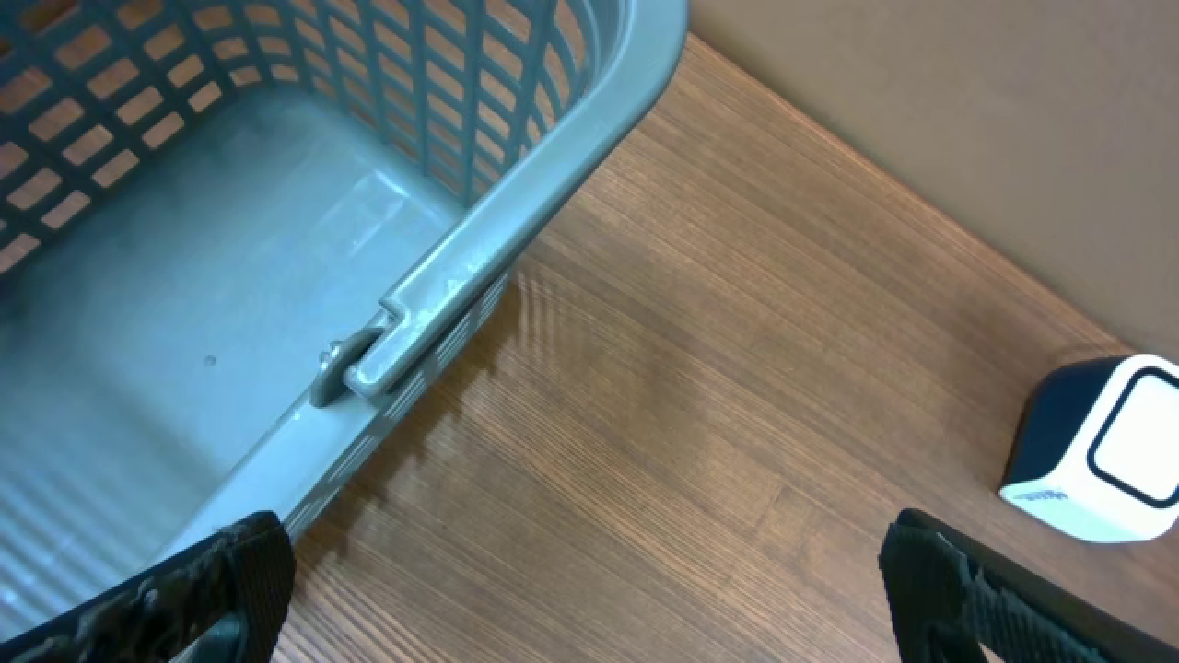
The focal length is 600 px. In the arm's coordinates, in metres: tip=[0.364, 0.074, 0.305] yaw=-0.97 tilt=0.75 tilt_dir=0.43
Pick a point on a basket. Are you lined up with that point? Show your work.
Basket: pixel (291, 164)
Where the gripper would land if lowered vertically: (514, 512)
Offset right in the picture ≈ -0.161 m
Offset up in the picture ≈ 0.225 m
Picture right, in the arm's axes = (cos(yaw), sin(yaw)) = (cos(-0.97), sin(-0.97)) = (0.565, -0.825)
Picture up, in the arm's axes = (-sin(yaw), cos(yaw)) = (0.825, 0.565)
Move = offset right × picture right + offset up × picture up = -0.161 × (0.565, -0.825) + 0.225 × (0.825, 0.565) = (0.095, 0.260) m
Goal = tip + move = (0.364, 0.074) + (0.095, 0.260) = (0.459, 0.334) m
Distance to move = √(0.095² + 0.260²) = 0.277 m
Lined up (within 0.02 m)? 0.277 ≥ 0.02, so no
